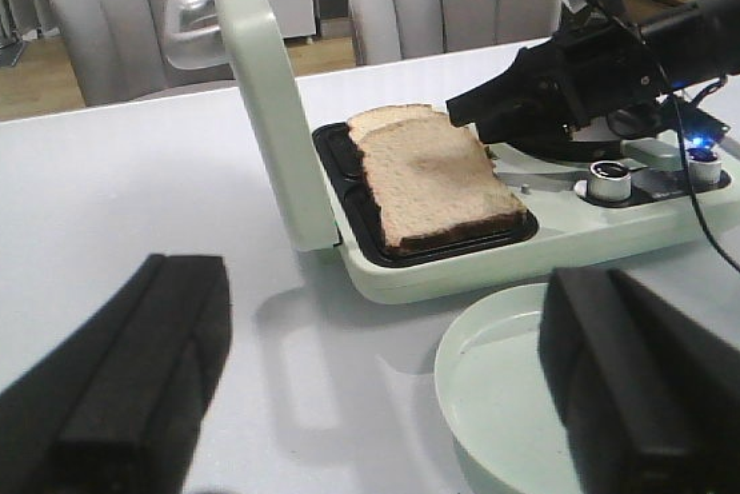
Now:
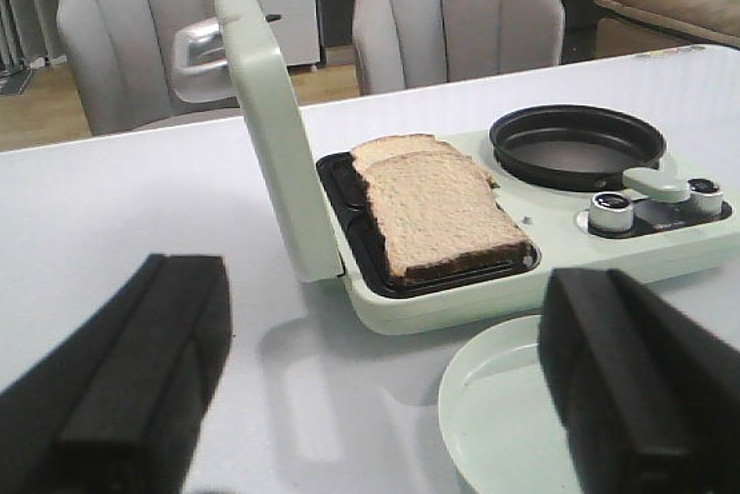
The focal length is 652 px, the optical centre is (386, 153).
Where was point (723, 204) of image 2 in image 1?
[721, 173]
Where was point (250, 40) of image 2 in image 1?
[242, 5]
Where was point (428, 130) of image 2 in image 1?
[425, 100]
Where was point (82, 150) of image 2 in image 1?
[74, 121]
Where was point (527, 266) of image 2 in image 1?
[523, 235]
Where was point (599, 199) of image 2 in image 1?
[597, 168]
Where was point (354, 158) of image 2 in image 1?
[350, 128]
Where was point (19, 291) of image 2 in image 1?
[14, 262]
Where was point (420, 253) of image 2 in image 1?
[416, 223]
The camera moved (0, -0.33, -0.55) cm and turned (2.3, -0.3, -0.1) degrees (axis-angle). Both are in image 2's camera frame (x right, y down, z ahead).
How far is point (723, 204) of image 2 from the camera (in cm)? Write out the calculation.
Match in image 1: (721, 173)
Lens distortion: small
Without the rotation = (721, 173) rotated by (-2.3, 0.3, 0.1) degrees = (726, 200)
Parallax in y = 200 - 204 = -4 px, too small to triangulate
Depth ≈ 55.1 cm
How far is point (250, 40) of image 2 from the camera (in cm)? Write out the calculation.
Match in image 1: (242, 5)
Lens distortion: small
Without the rotation = (242, 5) rotated by (-2.3, 0.3, 0.1) degrees = (247, 32)
Parallax in y = 32 - 40 = -8 px, too small to triangulate
Depth ≈ 39.6 cm
